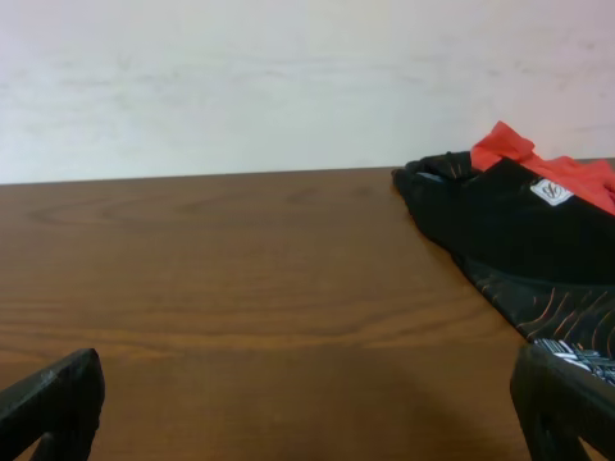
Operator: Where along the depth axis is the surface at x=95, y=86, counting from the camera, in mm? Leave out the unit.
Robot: 543
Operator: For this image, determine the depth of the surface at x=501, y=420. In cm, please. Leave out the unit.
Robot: 26.6
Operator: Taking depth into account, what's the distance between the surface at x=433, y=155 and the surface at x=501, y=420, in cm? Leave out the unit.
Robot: 42.1
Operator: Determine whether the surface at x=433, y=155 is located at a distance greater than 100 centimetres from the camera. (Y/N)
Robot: N.
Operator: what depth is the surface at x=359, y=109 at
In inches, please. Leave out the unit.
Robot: 22.6
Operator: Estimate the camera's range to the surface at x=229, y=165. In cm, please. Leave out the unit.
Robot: 60.6
